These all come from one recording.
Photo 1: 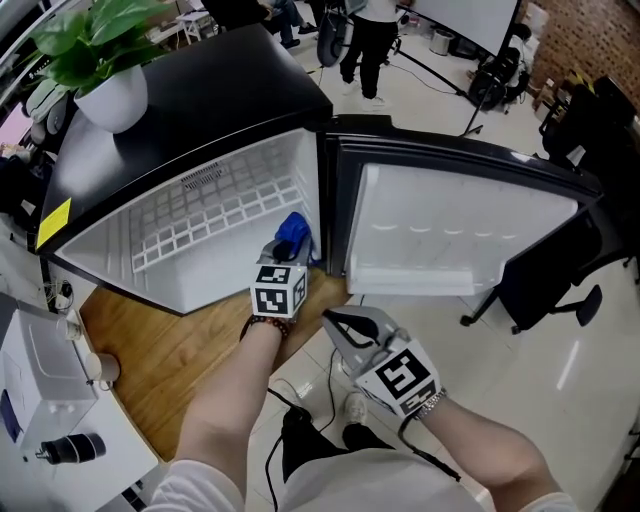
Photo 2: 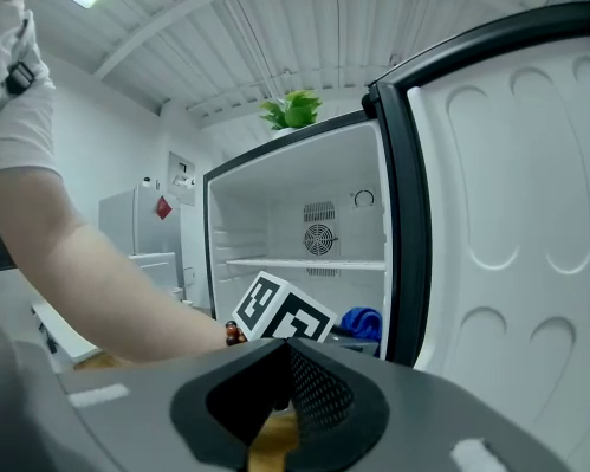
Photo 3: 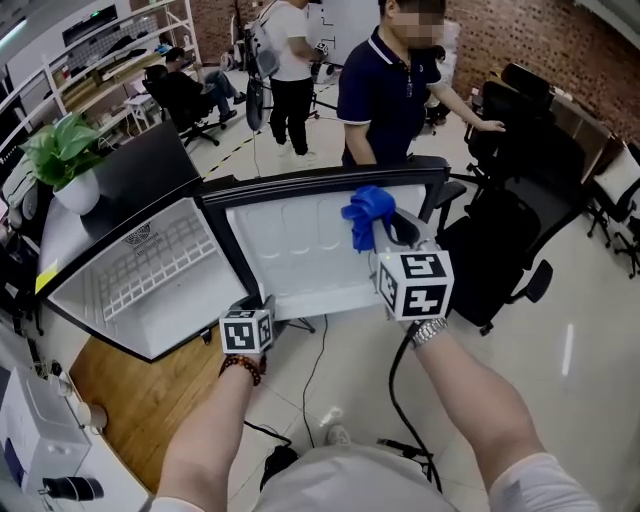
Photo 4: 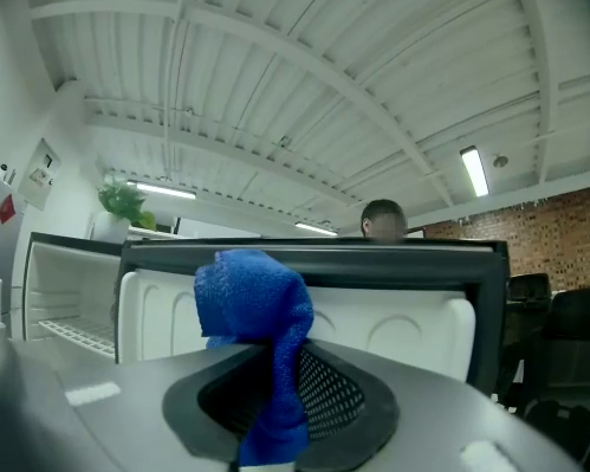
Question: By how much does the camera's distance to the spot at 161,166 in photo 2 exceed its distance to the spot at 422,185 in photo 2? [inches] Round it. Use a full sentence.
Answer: The distance from the camera to the spot at 161,166 in photo 2 exceeds that to the spot at 422,185 in photo 2 by 63 inches.

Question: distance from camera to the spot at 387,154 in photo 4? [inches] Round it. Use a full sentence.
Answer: The spot at 387,154 in photo 4 lies at roughly 85 inches from the camera.

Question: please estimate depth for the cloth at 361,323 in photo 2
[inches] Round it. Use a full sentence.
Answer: Relative to the camera, the cloth at 361,323 in photo 2 sits at a depth of 9 inches.

